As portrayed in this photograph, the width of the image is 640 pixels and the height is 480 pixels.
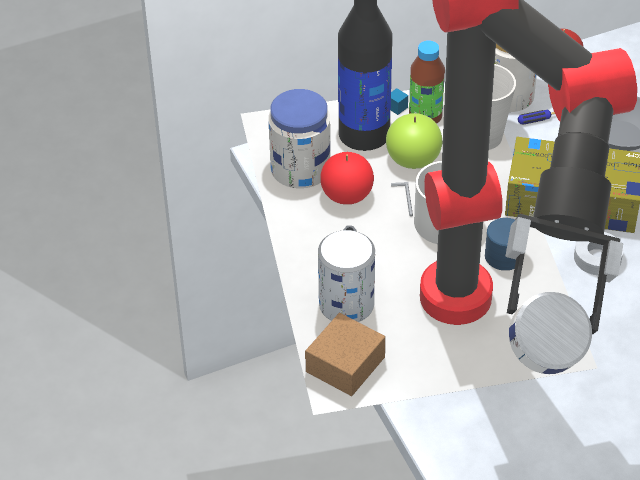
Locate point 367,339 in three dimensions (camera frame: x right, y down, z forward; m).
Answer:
(0.061, 0.127, 2.105)

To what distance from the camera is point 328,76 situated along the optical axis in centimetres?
288.2

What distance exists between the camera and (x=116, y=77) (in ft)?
12.90

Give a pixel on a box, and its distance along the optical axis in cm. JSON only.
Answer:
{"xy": [345, 354], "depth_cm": 208.8}

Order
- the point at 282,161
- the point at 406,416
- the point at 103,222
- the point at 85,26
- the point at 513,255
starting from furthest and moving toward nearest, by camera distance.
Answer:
1. the point at 85,26
2. the point at 103,222
3. the point at 282,161
4. the point at 406,416
5. the point at 513,255

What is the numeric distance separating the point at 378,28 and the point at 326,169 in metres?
0.21

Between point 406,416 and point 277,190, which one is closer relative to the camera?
point 406,416

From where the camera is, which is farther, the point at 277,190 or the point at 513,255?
the point at 277,190

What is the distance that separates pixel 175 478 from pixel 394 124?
3.525 ft

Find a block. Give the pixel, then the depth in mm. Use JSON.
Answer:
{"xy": [398, 101], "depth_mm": 2441}

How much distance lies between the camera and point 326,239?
213.5cm

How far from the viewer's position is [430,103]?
2.41 m

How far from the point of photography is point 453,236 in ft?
6.83

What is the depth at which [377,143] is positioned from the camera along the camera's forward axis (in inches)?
94.56

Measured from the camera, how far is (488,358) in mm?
2138

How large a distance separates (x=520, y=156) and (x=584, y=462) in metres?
0.48

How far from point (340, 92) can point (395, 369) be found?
17.52 inches

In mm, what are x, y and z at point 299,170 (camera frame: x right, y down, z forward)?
(-29, -98, 2320)

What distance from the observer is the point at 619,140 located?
7.902 feet
